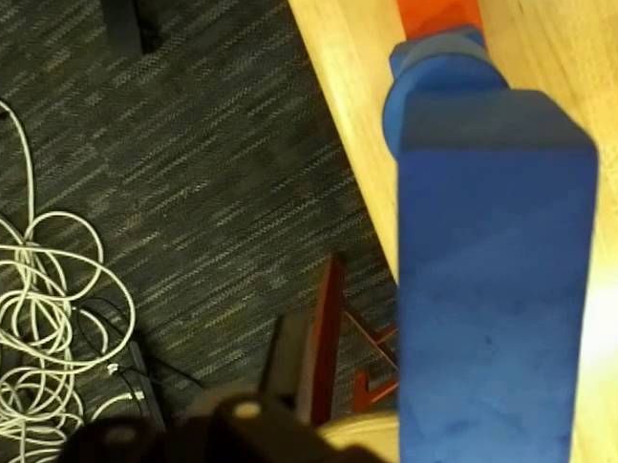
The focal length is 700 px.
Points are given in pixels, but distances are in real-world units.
Estimate the distance that separates point (498, 199) and point (108, 266). No need to be exact.
1.5 m
What's nearer the camera in this picture, point (498, 199) or point (154, 273)?
point (498, 199)
How far from the camera would you say point (108, 266) is? No need to be exact.
1.6 m
Distance of point (260, 419) from the lens? No need to be exact.
0.1 m
